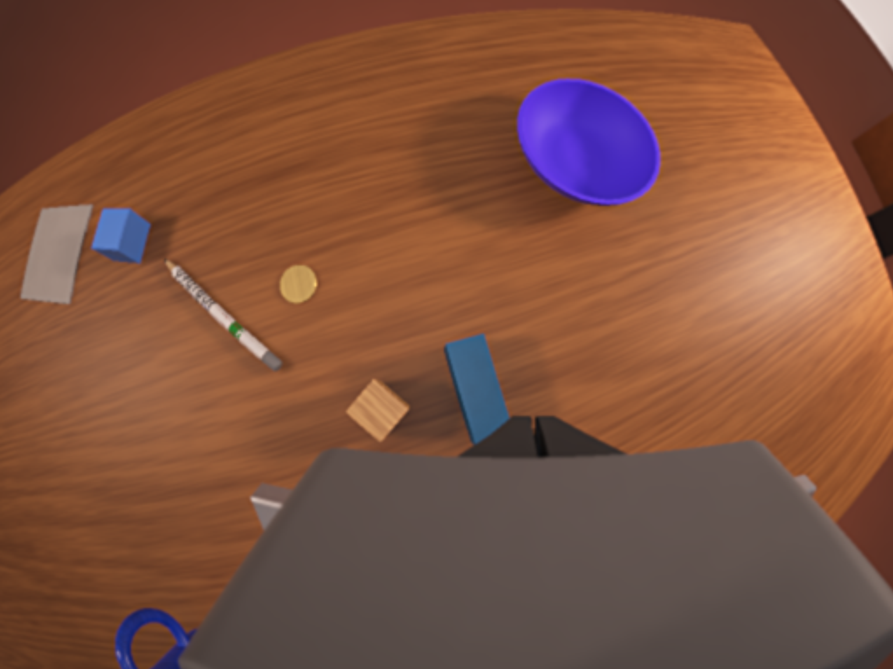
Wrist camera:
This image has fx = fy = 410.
1. the tile @ (56, 254) or the block @ (378, 409) closer to fingers
Format: JSON
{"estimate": "block"}
2. Along the line the hand is pointing, how far ahead of the fingertips does the bowl @ (588, 142) lie in centimeters? Format: JSON
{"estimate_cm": 21.3}
3. Let me know the depth of the block @ (476, 386). In centimeters, please. Format: JSON
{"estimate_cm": 21.3}
4. What's the along-axis gap between the gripper tips and the pencil @ (224, 318) in centimeters? Format: JSON
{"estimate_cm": 9.6}
